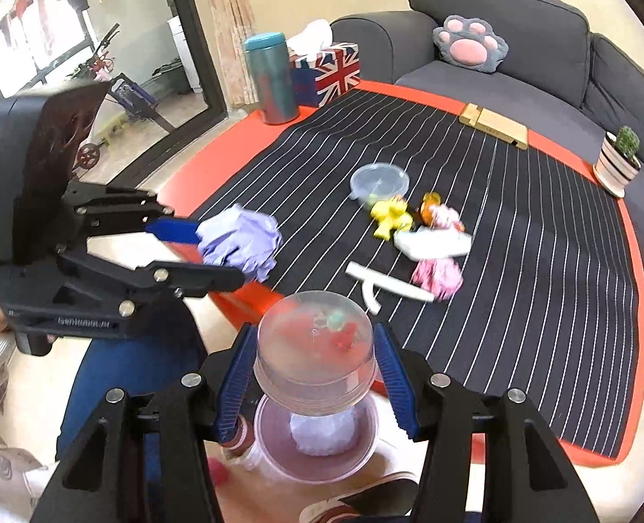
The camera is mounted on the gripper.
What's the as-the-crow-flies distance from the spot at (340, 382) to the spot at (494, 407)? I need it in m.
They're about 0.057m apart.
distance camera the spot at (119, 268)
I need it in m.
About 0.102m from the camera.
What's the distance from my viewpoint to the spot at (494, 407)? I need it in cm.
Looks like 6.4cm.
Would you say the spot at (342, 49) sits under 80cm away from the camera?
yes
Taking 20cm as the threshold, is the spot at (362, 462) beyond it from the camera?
yes
